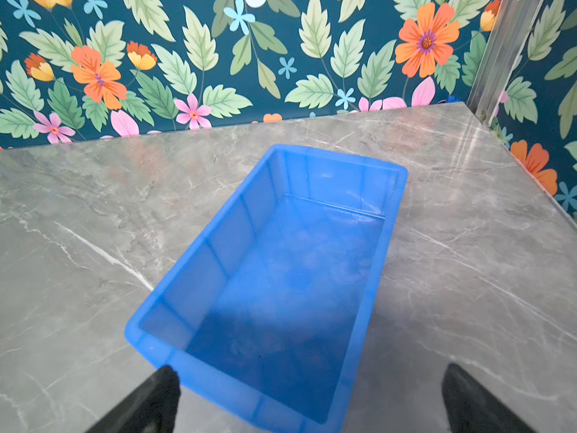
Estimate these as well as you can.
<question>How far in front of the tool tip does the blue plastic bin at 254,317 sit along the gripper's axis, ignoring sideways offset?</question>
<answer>0.101 m.</answer>
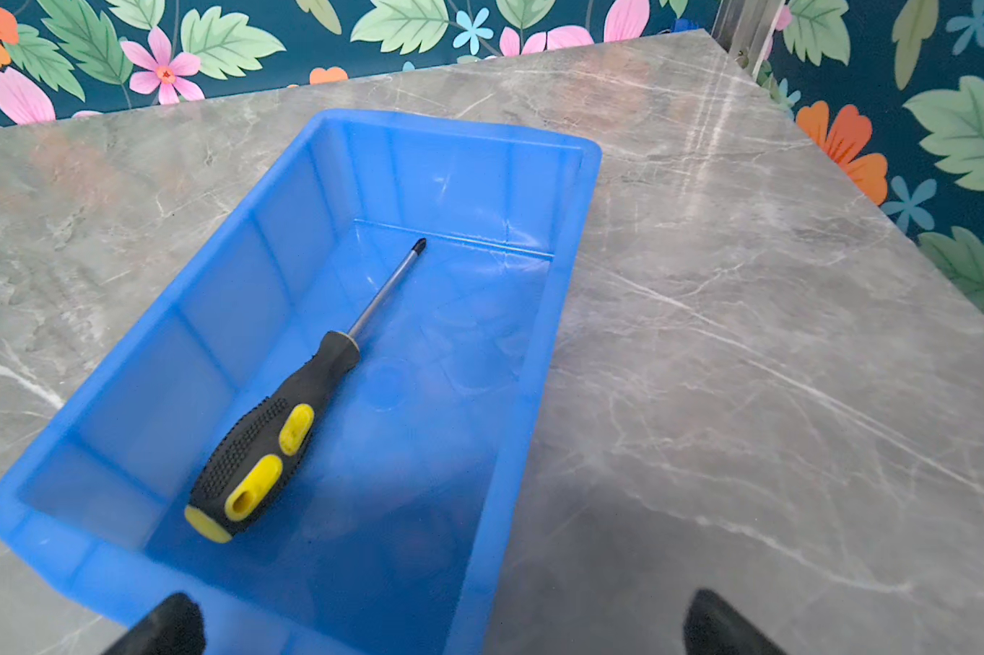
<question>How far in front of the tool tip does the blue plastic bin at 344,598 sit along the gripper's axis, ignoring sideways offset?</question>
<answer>0.046 m.</answer>
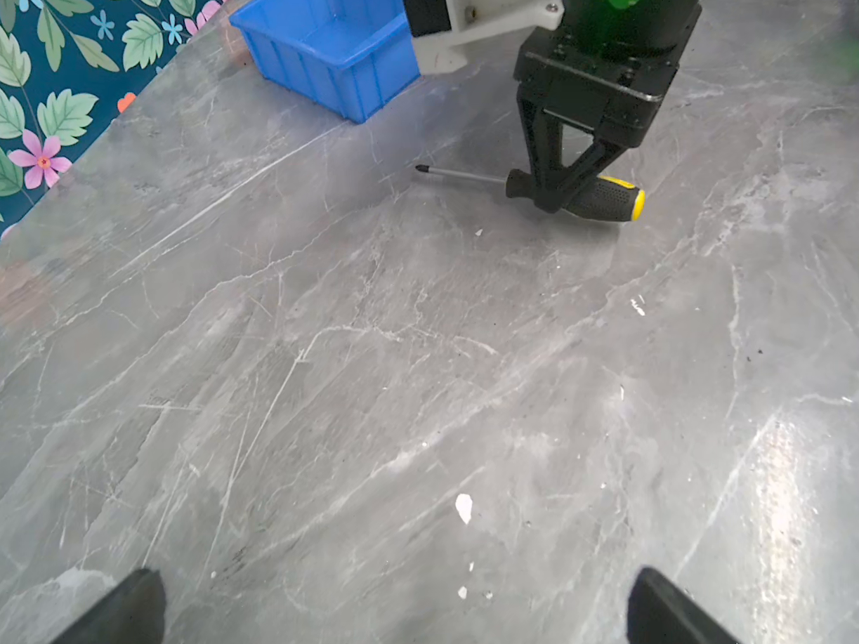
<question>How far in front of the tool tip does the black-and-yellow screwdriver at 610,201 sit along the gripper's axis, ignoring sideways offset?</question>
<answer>0.229 m.</answer>
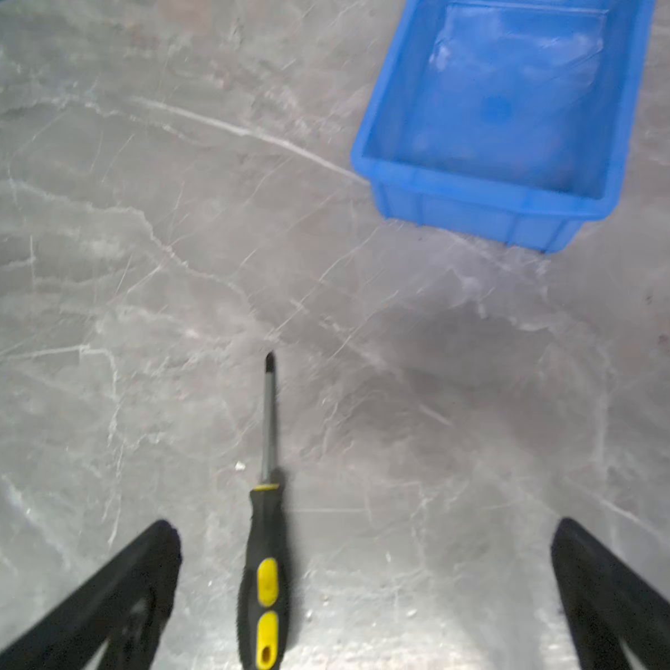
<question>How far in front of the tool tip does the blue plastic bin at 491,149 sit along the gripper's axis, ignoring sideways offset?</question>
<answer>0.205 m.</answer>
